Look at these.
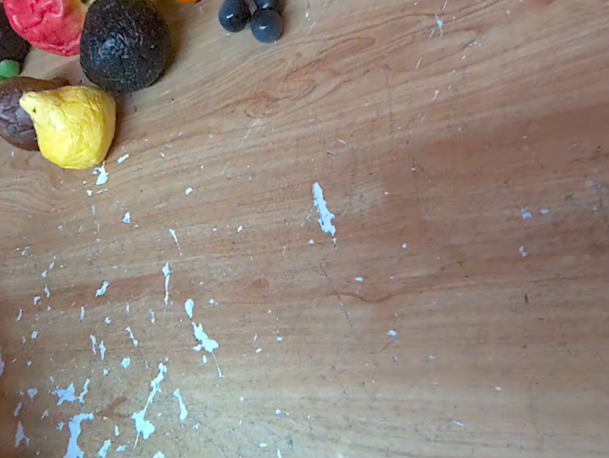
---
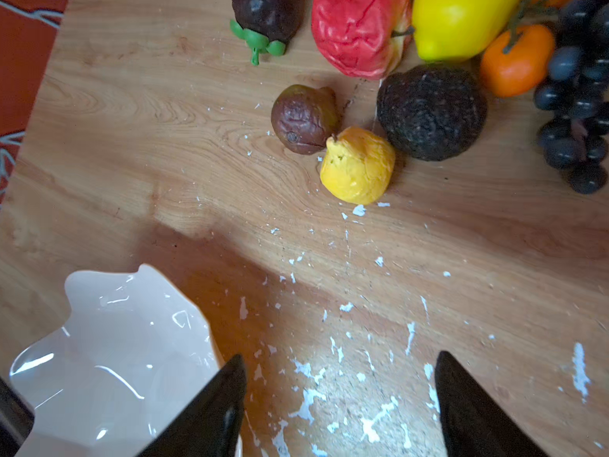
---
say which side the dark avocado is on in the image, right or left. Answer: right
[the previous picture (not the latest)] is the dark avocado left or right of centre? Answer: left
